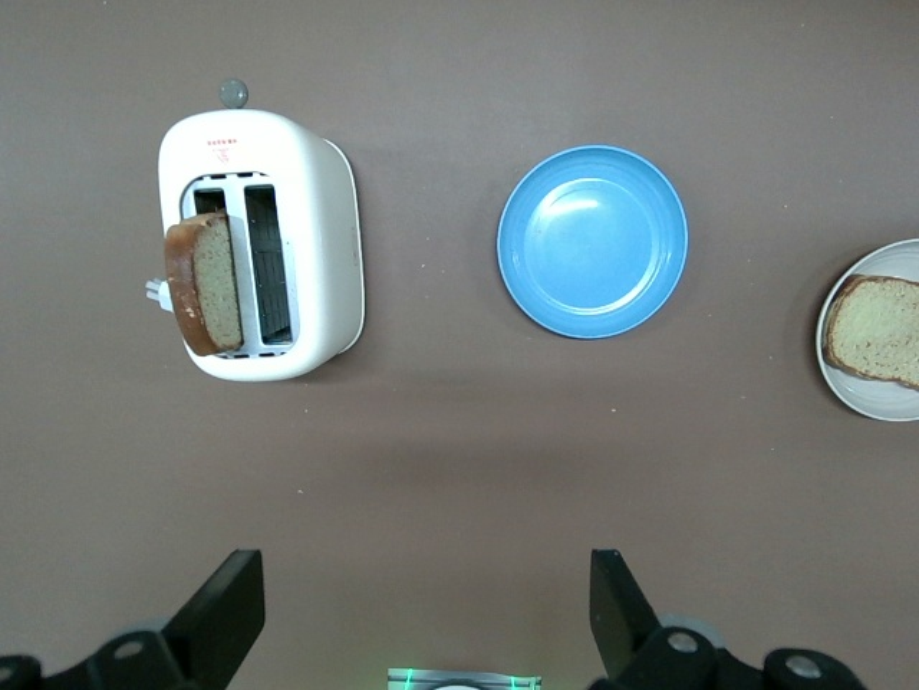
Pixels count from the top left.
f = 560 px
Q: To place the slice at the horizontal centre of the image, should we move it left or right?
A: Right
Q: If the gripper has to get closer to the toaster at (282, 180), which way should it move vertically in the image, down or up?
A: Up
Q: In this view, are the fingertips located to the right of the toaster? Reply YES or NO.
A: YES
